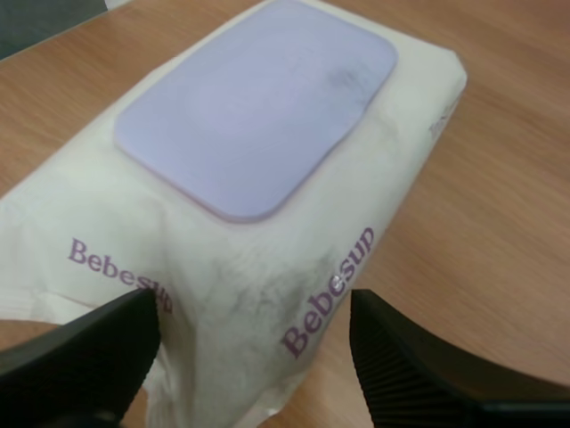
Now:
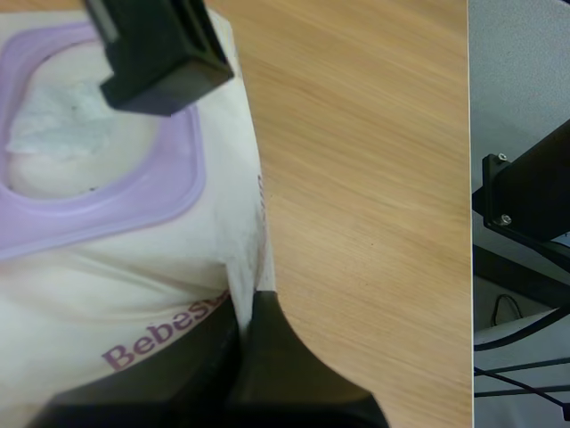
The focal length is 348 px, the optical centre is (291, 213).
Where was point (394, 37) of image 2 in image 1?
out of view
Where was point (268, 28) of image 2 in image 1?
[488, 50]
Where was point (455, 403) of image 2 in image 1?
out of view
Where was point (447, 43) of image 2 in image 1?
out of view
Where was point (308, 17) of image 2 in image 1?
[535, 38]
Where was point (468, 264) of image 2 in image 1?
out of view
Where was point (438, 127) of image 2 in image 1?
out of view
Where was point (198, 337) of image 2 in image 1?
on the gripper
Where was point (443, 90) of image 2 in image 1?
out of view
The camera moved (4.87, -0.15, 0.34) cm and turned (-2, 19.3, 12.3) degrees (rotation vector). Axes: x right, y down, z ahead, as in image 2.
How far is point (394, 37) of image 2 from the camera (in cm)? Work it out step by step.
Same point in image 1: out of view, so can't triangulate
Depth ≈ 36.8 cm
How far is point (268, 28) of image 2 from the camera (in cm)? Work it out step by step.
Same point in image 1: (488, 50)
Lens distortion: small
With the camera's turn undone = (488, 50) rotated by (2, -19.3, -12.3) degrees = (321, 29)
Disparity in x = 321 − 268 = 53 px
Pixels from centre = 321 − 291 = 30 px
Depth = (focal length × move right − pixels from centre × move ahead) / disparity = (348 × 4.87 − 30 × 0.34) / 53 = (1694.76 − 10.2) / 53 = 1684.56 / 53 = 31.8 cm
